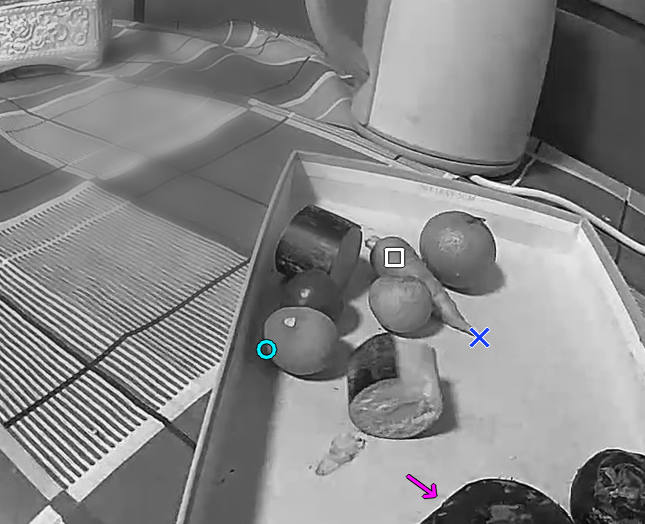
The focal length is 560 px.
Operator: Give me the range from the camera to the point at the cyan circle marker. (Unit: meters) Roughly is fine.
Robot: 0.22 metres
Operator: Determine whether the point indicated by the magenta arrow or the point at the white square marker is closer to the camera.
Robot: The point indicated by the magenta arrow
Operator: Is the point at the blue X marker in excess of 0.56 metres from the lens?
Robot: No
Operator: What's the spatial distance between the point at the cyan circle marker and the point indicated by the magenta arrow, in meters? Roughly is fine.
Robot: 0.09 metres
